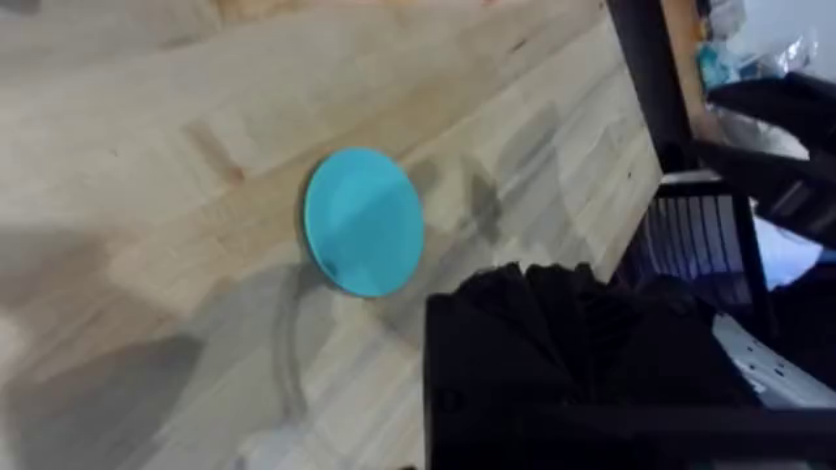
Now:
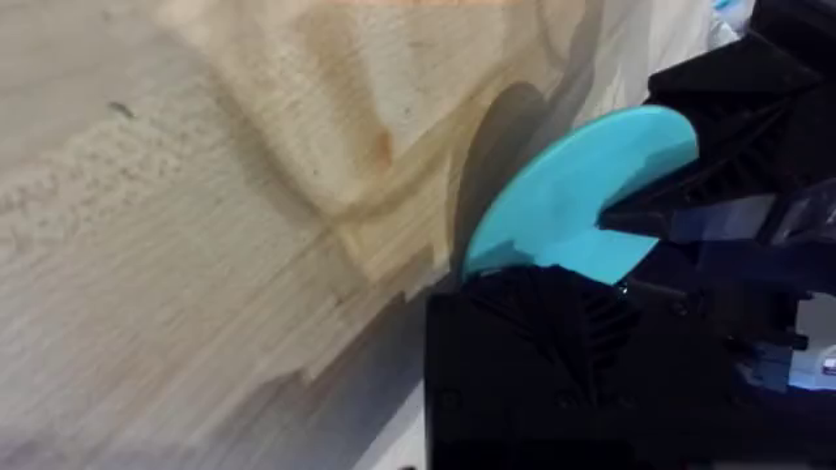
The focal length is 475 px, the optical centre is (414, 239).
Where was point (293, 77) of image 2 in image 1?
[181, 144]
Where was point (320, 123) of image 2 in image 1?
[197, 160]
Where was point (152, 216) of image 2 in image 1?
[124, 184]
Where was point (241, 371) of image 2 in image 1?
[164, 254]
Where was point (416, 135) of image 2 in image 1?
[260, 170]
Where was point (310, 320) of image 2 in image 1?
[202, 243]
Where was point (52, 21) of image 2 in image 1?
[95, 128]
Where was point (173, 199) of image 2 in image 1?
[132, 180]
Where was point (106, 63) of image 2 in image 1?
[109, 139]
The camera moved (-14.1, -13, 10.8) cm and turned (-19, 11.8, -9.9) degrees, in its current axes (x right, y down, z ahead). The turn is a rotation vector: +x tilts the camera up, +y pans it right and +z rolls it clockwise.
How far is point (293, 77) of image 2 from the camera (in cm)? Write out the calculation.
Same point in image 1: (181, 144)
Lens distortion: small
Corrected for the turn = (181, 144) rotated by (19, -11.8, 9.9) degrees = (32, -134)
Disparity in x = 32 - 293 = -261 px
Pixels from centre = 32 - 414 = -382 px
Depth = (focal length · move right - pixels from centre · move ahead) / disparity = (475 · (-14.1) - (-382) · 10.8) / (-261) = (-6697.5 - (-4125.6)) / (-261) = -2571.9 / (-261) = 9.9 cm
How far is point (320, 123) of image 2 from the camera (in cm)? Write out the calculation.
Same point in image 1: (197, 160)
Lens distortion: small
Corrected for the turn = (197, 160) rotated by (19, -11.8, 9.9) degrees = (57, -103)
Disparity in x = 57 - 320 = -263 px
Pixels from centre = 57 - 414 = -357 px
Depth = (focal length · move right - pixels from centre · move ahead) / disparity = (475 · (-14.1) - (-357) · 10.8) / (-263) = (-6697.5 - (-3855.6)) / (-263) = -2841.9 / (-263) = 10.8 cm
